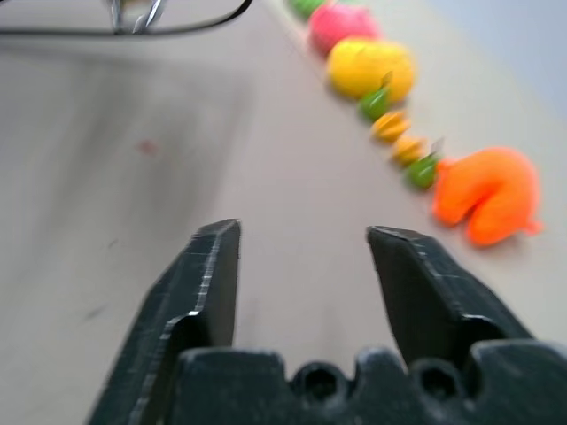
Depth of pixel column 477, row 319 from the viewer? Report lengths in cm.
6.1
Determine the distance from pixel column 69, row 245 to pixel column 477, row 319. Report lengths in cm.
21.0
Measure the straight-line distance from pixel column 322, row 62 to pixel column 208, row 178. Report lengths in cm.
24.0
